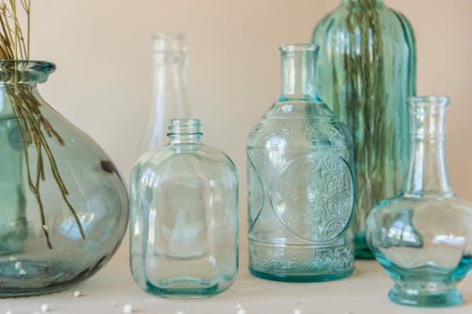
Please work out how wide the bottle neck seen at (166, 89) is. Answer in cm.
about 3.5 centimetres
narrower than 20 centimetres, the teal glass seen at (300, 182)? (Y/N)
Y
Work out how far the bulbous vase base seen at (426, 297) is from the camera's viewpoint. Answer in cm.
about 87.3 centimetres
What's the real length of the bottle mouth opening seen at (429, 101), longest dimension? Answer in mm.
about 33 millimetres
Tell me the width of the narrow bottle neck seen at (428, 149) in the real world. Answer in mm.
about 27 millimetres
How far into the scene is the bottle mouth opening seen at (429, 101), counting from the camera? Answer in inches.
about 35.0 inches
